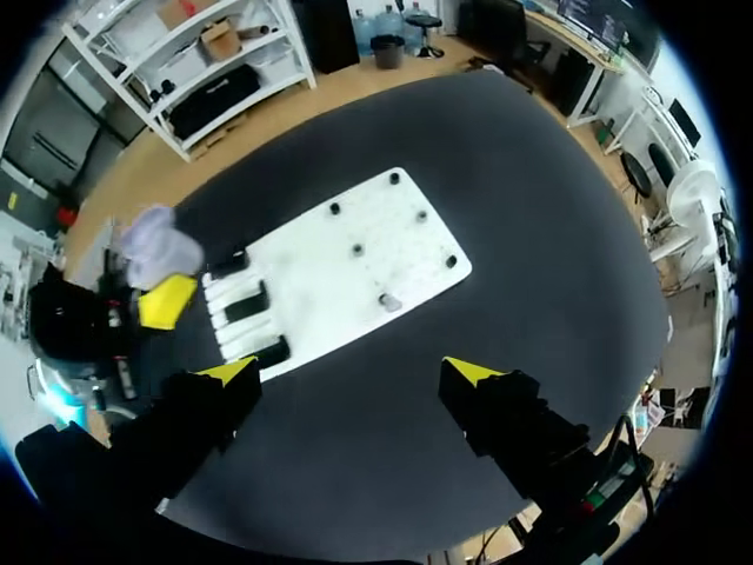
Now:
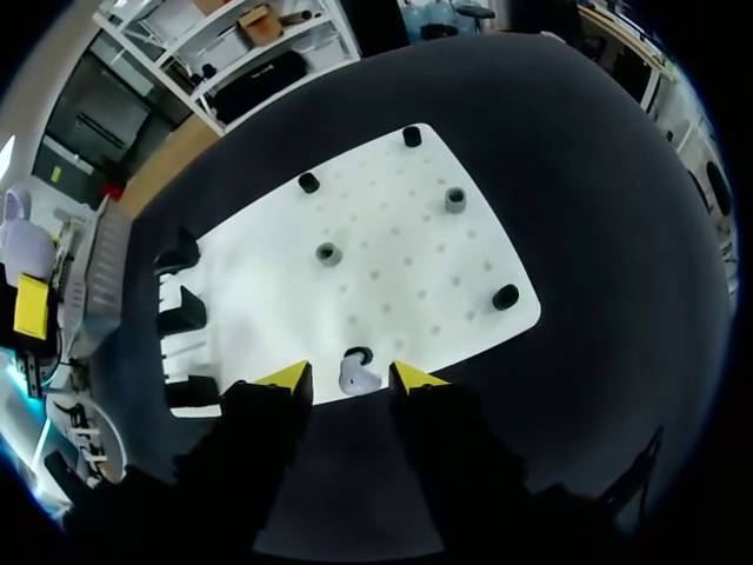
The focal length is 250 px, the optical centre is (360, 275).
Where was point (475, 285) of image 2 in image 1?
[437, 258]
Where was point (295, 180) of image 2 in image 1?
[323, 207]
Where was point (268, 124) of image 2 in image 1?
[279, 159]
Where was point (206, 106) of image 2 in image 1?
[163, 123]
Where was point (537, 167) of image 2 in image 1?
[466, 191]
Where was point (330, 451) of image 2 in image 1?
[375, 364]
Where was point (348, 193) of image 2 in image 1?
[360, 215]
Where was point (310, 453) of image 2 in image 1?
[362, 370]
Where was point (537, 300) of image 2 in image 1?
[468, 262]
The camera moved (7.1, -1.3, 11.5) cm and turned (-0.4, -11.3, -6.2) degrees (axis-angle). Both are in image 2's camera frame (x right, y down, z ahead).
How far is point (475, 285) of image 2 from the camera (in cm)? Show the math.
In image 1: (437, 258)
Lens distortion: too large to triangulate
Depth by eye ~ 12.1 cm
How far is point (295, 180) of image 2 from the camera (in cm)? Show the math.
In image 1: (323, 207)
Lens distortion: small
With the camera's turn undone = (323, 207) rotated by (0.4, 11.3, 6.2) degrees = (380, 205)
Parallax in x = 380 - 295 = 85 px
Pixels from centre = 380 - 360 = 20 px
Depth = (focal length * move right - pixels from centre * move ahead) / parallax = (250 * 7.1 - 20 * 11.5) / 85 = (1775 - 230) / 85 = 1545 / 85 = 18.2 cm
